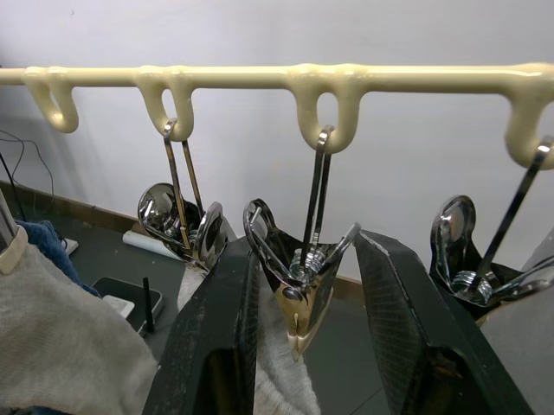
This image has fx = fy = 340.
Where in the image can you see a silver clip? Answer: <299, 303>
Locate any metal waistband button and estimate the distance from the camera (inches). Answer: can't see any metal waistband button
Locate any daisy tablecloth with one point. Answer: can't see any daisy tablecloth
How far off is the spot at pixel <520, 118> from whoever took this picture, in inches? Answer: about 3.5 in
